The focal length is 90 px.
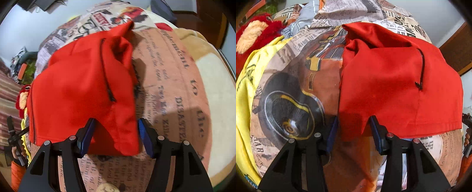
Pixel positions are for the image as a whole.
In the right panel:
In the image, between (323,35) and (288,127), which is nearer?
(288,127)

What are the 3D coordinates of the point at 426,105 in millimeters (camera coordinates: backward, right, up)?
(-104, 107, -14)

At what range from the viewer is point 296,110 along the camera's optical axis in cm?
11.8

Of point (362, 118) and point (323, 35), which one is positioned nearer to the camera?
point (362, 118)

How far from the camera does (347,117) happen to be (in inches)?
4.41

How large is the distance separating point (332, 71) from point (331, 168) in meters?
0.16

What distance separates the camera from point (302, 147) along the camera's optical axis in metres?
0.06

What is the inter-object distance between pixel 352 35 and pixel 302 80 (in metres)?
0.14

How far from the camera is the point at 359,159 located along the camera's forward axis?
100 millimetres

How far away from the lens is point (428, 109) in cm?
10.2

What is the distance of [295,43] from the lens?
165 mm

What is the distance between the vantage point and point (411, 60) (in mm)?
107

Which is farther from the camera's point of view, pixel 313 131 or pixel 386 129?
pixel 313 131

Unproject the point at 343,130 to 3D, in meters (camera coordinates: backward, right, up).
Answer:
(-0.110, -0.013, -0.045)

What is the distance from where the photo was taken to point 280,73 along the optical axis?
10.7 cm

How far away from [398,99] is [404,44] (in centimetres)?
9.8

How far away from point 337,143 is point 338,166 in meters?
0.03
